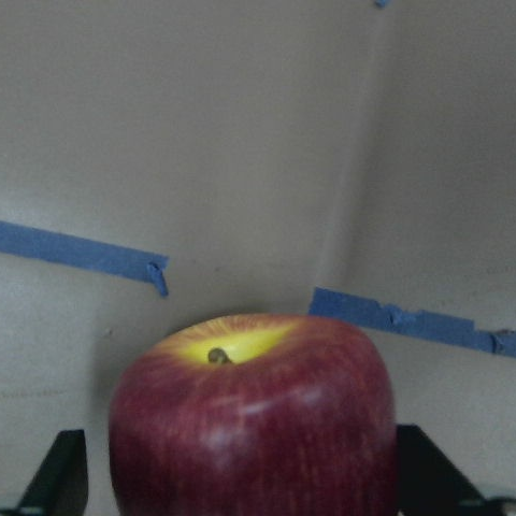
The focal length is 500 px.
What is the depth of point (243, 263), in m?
0.168
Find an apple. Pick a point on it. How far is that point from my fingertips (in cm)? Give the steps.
Where the fingertips would meet: pixel (234, 438), depth ≈ 16.0 cm
Apple: pixel (254, 414), depth ≈ 11.8 cm
Ahead = object depth − fingertip depth = 11.8 − 16.0 = -4.2 cm
Right of the fingertips ≈ 0.2 cm
Down from the fingertips ≈ -2.1 cm
Total distance = √(ahead² + right² + down²) = √((-4.2)² + 0.2² + (-2.1)²) = 4.7 cm
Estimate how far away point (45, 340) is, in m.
0.167
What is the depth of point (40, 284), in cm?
16.5
